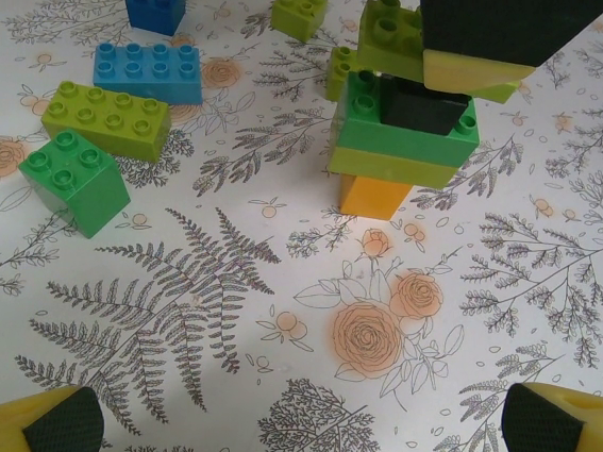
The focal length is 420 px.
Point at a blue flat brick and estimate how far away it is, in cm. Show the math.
Pixel: (148, 73)
Endpoints: (93, 73), (200, 75)
Apparent size = √((200 − 93)² + (75 − 73)²) = 107 px
Actual size ≈ 6.4 cm
Depth = focal length × actual size ÷ apparent size = 420 × 6.4 ÷ 107 = 25.1 cm
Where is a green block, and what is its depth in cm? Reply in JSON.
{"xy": [401, 146], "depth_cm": 18.8}
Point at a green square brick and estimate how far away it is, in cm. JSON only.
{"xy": [74, 180], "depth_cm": 19.3}
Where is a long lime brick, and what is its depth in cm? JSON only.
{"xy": [105, 119], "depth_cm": 23.1}
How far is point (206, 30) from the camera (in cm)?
30.5
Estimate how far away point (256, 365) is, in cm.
20.7
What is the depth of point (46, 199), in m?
0.210
